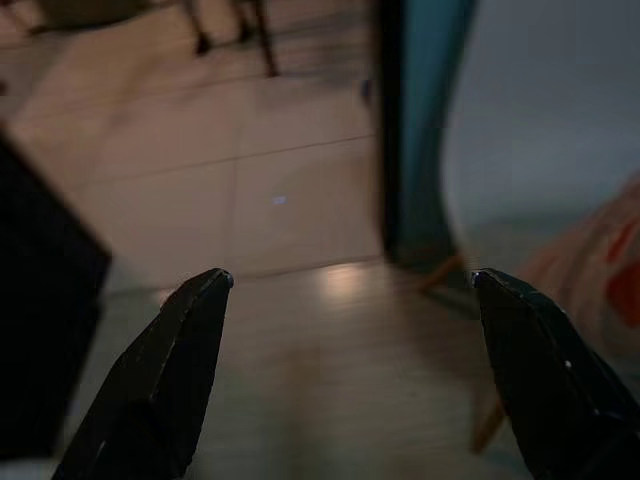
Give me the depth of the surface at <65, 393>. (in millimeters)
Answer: Looks like 843 mm.
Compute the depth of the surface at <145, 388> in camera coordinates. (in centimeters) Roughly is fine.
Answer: About 7 cm from the camera.
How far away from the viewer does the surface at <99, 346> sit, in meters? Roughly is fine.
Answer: The camera is 0.93 m from the surface at <99, 346>.
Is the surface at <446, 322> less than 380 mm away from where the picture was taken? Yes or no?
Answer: No.
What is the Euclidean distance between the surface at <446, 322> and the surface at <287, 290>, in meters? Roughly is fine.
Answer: I get 0.37 m.
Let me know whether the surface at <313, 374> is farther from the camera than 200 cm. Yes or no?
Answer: No.
